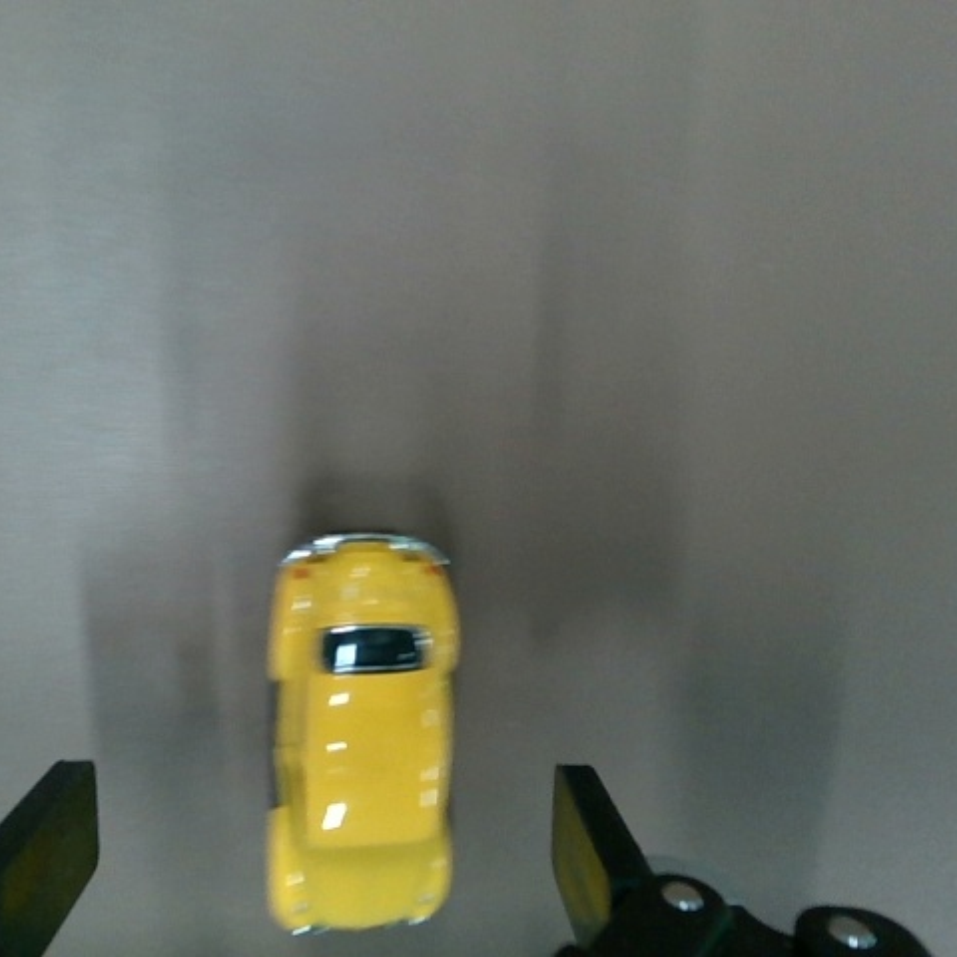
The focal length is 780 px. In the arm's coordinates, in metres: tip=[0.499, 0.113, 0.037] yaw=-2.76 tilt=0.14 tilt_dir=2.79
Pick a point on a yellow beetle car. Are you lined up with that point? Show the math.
Yellow beetle car: at (363, 633)
Where the gripper would land: (328, 779)
Gap right in the picture ≈ 0.007 m
Gap up in the picture ≈ 0.037 m
Picture right, in the arm's axes = (cos(yaw), sin(yaw)) = (cos(-2.76), sin(-2.76)) = (-0.928, -0.372)
Picture up, in the arm's axes = (-sin(yaw), cos(yaw)) = (0.372, -0.928)
Move = gap right × picture right + gap up × picture up = 0.007 × (-0.928, -0.372) + 0.037 × (0.372, -0.928) = (0.007, -0.037) m
New position = tip + move = (0.499, 0.113) + (0.007, -0.037) = (0.506, 0.076) m
Distance to move = √(0.007² + (-0.037)²) = 0.038 m
Lined up (within 0.02 m)? 0.038 ≥ 0.02, so no
